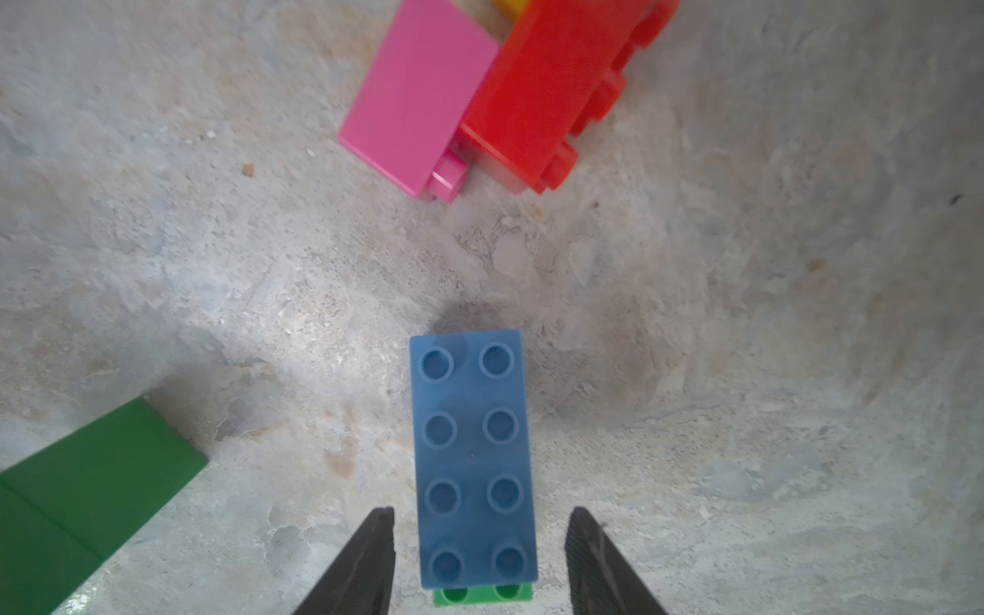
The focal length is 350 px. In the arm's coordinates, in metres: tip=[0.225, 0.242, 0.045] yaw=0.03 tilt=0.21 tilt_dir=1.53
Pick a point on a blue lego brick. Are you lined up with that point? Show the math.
Blue lego brick: pixel (476, 526)
Spot straight below the gripper: (480, 521)
Offset right in the image ≈ -0.001 m
Offset up in the image ≈ 0.004 m
Image right, in the arm's axes = (cos(yaw), sin(yaw)) = (cos(0.03), sin(0.03)) = (1.000, 0.030)
Image up, in the arm's axes = (-sin(yaw), cos(yaw)) = (-0.030, 1.000)
Move = offset right × image right + offset up × image up = -0.001 × (1.000, 0.030) + 0.004 × (-0.030, 1.000) = (-0.001, 0.004) m
Goal = tip + move = (0.225, 0.242) + (-0.001, 0.004) = (0.224, 0.246) m
Distance to move = √((-0.001)² + 0.004²) = 0.004 m
Lined up (within 0.02 m)? 0.004 < 0.02, so yes
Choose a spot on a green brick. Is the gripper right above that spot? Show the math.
Green brick: pixel (504, 592)
Spot straight below the gripper: (480, 521)
Offset right in the image ≈ 0.006 m
Offset up in the image ≈ -0.017 m
Image right, in the arm's axes = (cos(yaw), sin(yaw)) = (cos(0.03), sin(0.03)) = (1.000, 0.030)
Image up, in the arm's axes = (-sin(yaw), cos(yaw)) = (-0.030, 1.000)
Move = offset right × image right + offset up × image up = 0.006 × (1.000, 0.030) + (-0.017) × (-0.030, 1.000) = (0.007, -0.017) m
Goal = tip + move = (0.225, 0.242) + (0.007, -0.017) = (0.232, 0.225) m
Distance to move = √(0.007² + (-0.017)²) = 0.018 m
Lined up (within 0.02 m)? 0.018 < 0.02, so yes
